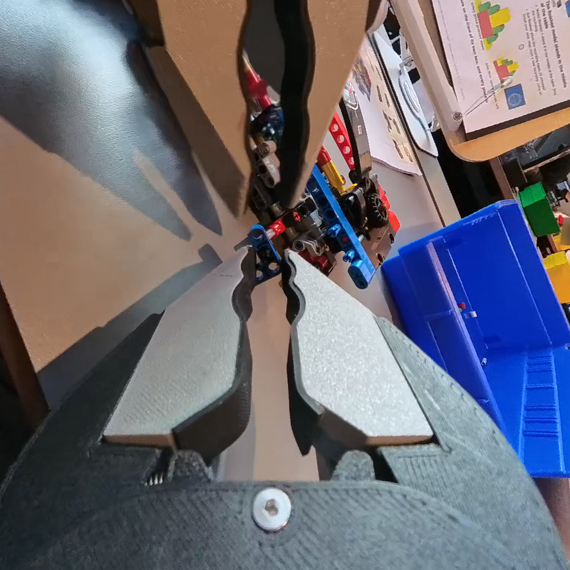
Camera-to-bright blue plastic bin at (x=512, y=337) range?
(A) 11 inches
(B) 19 inches
(C) 34 inches
=> B
Point (x=353, y=346) — depth?
(A) 3 inches
(B) 2 inches
=> A
What's the depth to the round-cornered wooden board at (x=495, y=143)?
(A) 39 inches
(B) 20 inches
=> B
Measure how far the bright blue plastic bin at (x=512, y=337) and the round-cornered wooden board at (x=495, y=143) are from each other.
(A) 11 inches
(B) 22 inches
(C) 6 inches
=> A
what depth is point (x=186, y=402) at
(A) 6 inches
(B) 3 inches
=> B
The pale bench at (x=83, y=232) and point (x=546, y=147): distance?
(A) 56 inches
(B) 79 inches
=> B
Check whether the distance from the camera to the pale bench at (x=83, y=232) is below 11 inches.
(A) Yes
(B) No
=> A
How far does point (x=135, y=248) lie from the point of view of this shot?
(A) 3 inches
(B) 5 inches
=> B
